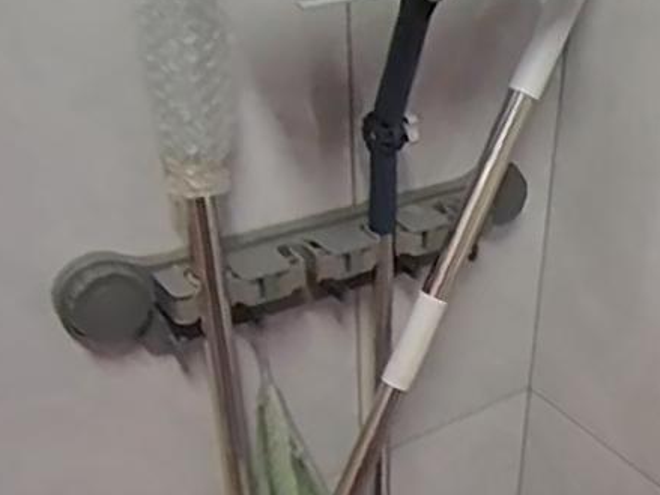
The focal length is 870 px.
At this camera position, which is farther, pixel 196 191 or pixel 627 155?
pixel 627 155

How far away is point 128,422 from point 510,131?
416 mm

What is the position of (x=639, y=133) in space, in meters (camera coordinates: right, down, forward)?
(0.292, -0.109, 0.799)

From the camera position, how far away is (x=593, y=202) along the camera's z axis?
2.889 ft

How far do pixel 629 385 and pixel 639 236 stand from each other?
168mm

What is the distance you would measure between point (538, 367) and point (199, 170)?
1.714ft

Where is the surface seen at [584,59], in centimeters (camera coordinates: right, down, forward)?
(24.4, -17.9, 82.8)

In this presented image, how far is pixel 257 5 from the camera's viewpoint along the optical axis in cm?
62.9

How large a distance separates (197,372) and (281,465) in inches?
4.61

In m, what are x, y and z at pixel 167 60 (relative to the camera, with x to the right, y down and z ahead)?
(-0.103, -0.121, 0.633)

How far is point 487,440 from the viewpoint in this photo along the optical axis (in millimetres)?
1035

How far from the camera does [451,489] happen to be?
1044 millimetres

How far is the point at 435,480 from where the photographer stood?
1.03 metres

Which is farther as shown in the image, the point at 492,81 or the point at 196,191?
the point at 492,81

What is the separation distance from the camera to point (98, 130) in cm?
74.1

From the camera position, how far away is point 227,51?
2.095ft

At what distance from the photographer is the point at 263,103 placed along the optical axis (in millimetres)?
708

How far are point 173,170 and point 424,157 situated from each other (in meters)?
0.26

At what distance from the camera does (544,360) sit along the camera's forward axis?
999 millimetres

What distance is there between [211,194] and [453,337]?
1.238ft
